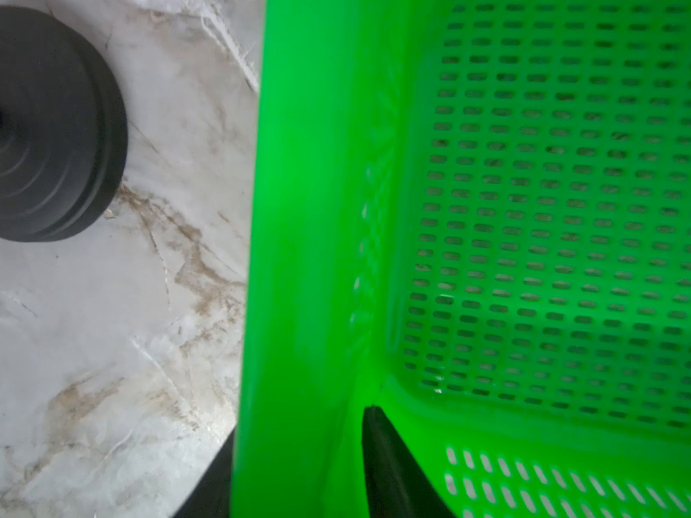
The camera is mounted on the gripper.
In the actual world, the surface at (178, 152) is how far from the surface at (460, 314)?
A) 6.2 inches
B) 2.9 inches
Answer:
A)
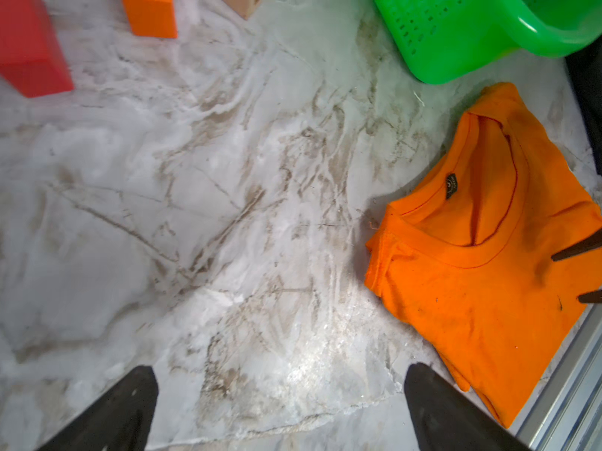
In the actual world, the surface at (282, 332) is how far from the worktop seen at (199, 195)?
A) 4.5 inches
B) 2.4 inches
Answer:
A)
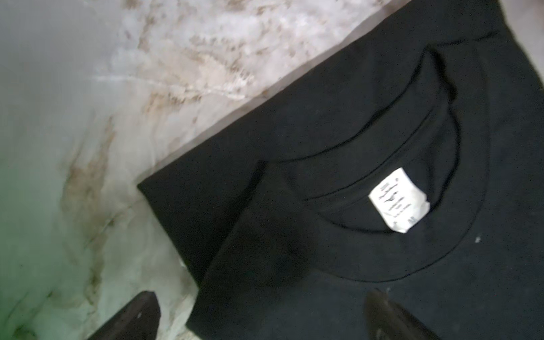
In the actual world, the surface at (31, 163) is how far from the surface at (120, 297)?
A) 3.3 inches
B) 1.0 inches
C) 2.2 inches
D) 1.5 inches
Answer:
A)
